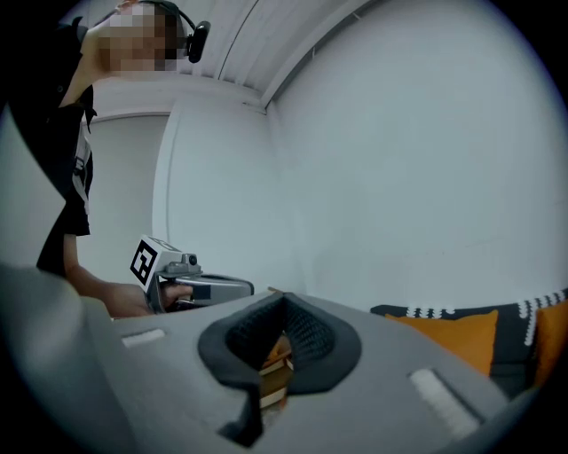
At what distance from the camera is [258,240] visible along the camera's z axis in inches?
47.81

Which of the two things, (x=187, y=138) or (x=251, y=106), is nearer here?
(x=187, y=138)

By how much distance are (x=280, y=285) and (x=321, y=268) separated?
47.1 cm

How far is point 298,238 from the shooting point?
114.3cm

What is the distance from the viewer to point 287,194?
4.131 feet

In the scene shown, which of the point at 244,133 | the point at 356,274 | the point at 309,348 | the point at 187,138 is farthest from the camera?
the point at 244,133

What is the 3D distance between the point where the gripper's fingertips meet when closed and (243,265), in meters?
1.090

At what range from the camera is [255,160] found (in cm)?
139.3

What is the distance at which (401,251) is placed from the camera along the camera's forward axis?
1.744 ft

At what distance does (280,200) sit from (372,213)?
0.910 m

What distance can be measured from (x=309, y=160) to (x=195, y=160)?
3.495ft

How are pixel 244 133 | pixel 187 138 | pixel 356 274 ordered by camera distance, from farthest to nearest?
pixel 244 133 → pixel 187 138 → pixel 356 274

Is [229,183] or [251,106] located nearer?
[229,183]

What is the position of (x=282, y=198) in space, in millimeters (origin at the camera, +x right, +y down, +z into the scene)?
(-17, -268, 1326)

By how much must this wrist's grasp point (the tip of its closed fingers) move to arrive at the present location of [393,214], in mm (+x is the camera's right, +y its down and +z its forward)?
(556, -107, 459)

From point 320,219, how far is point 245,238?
0.662 meters

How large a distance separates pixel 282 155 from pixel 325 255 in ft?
3.447

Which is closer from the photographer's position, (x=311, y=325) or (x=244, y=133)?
(x=311, y=325)

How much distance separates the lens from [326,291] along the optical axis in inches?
35.59

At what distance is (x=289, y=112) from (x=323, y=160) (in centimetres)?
81.6

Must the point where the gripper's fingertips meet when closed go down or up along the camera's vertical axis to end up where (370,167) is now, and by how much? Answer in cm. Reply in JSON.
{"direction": "up", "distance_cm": 37.7}

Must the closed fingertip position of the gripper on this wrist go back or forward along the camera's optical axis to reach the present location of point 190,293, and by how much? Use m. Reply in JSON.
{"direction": "forward", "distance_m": 0.036}

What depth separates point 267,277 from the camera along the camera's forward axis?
3.847ft

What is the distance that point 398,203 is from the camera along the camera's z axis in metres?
0.545

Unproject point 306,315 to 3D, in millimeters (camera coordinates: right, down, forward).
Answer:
(14, 55, 72)

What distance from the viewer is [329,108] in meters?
0.808

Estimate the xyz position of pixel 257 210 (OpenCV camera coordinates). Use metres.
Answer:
(-0.256, -0.138, 1.276)
